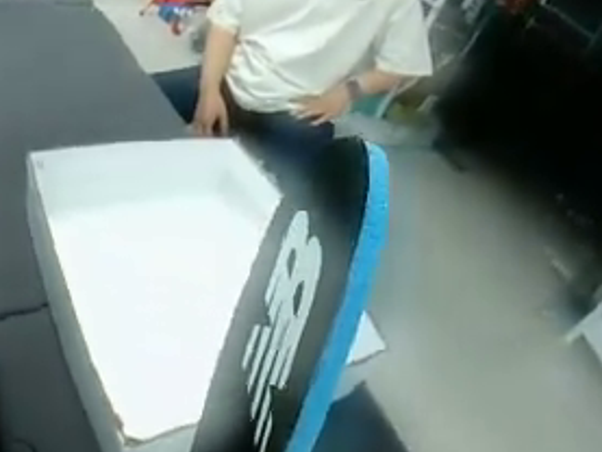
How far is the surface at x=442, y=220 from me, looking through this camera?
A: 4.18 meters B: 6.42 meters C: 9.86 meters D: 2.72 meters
D
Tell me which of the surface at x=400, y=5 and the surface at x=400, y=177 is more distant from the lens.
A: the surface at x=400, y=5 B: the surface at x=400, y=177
B
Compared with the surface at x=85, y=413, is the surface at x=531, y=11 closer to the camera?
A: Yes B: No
B
